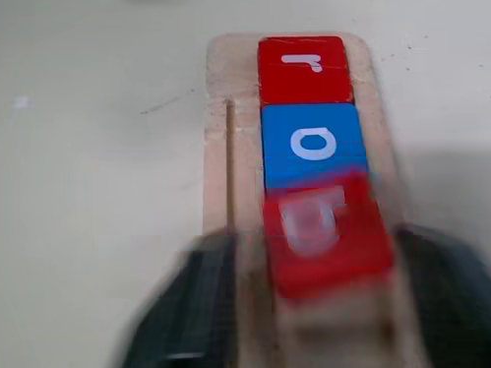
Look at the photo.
dist the red block at (x=303, y=71) to the blue block at (x=312, y=141)?
A: 48 mm B: 31 mm
B
Grasp planning: width of the blue block at (x=312, y=141)?
A: 16 mm B: 31 mm
B
I'd like the distance from the camera to the blue block at (x=312, y=141).
A: 124 mm B: 190 mm
A
Need depth of the red block at (x=303, y=71) from the camera.
A: 285 mm B: 590 mm C: 66 mm D: 137 mm
D
